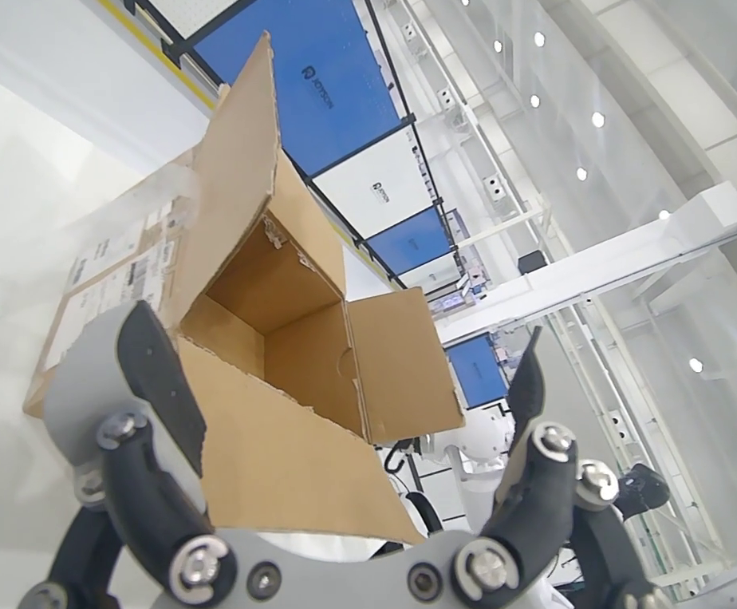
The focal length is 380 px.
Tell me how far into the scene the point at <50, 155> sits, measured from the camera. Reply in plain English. Seen from the camera, the point at <50, 155> lies at a depth of 376 millimetres.
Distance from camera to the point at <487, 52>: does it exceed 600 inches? nope
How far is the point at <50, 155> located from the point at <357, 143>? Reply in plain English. The actual distance between the point at <50, 155> and the point at <357, 143> is close to 3203 millimetres.
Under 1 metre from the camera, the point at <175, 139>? nope
